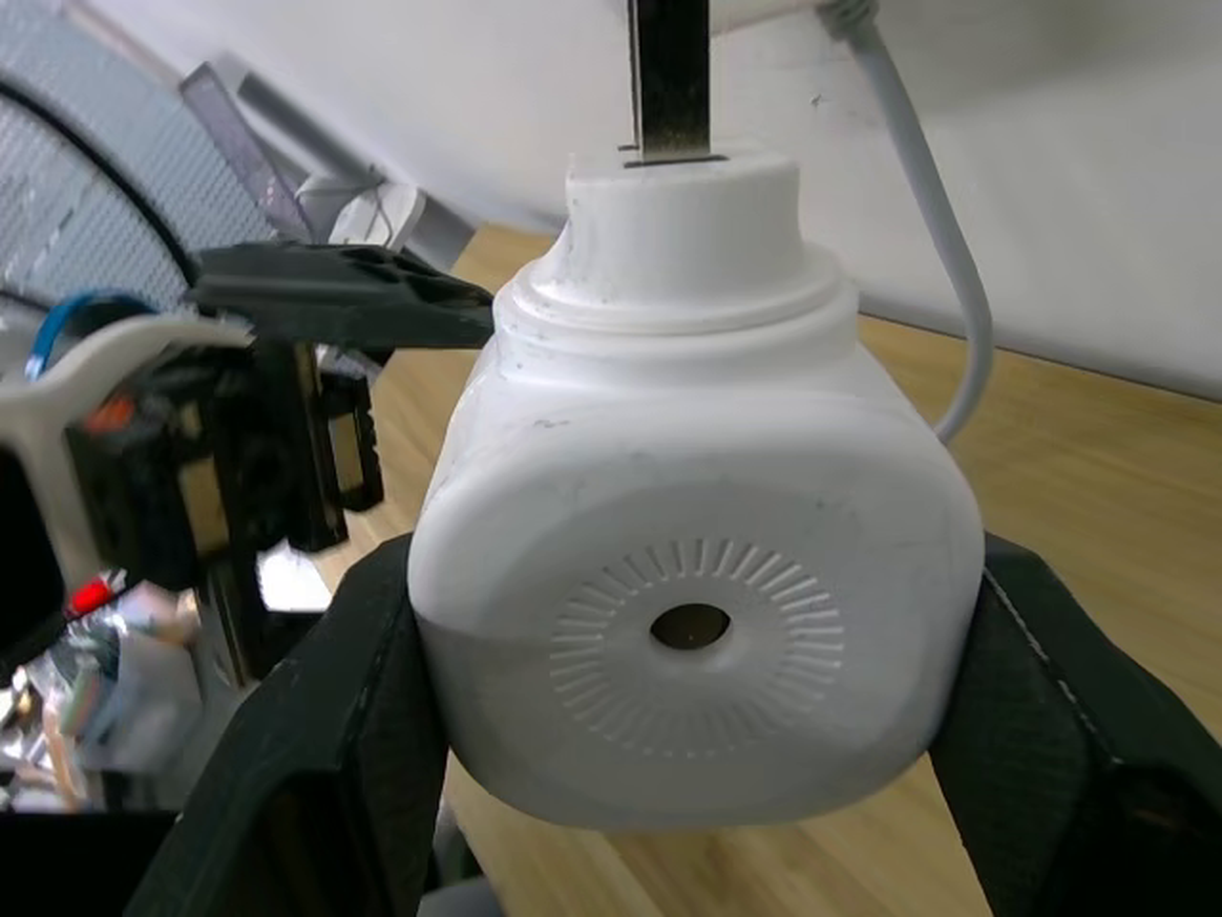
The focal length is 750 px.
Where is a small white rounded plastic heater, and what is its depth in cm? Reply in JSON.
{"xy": [697, 553], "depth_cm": 7.1}
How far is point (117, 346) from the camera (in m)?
0.151
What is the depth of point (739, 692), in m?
0.080
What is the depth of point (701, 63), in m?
0.070
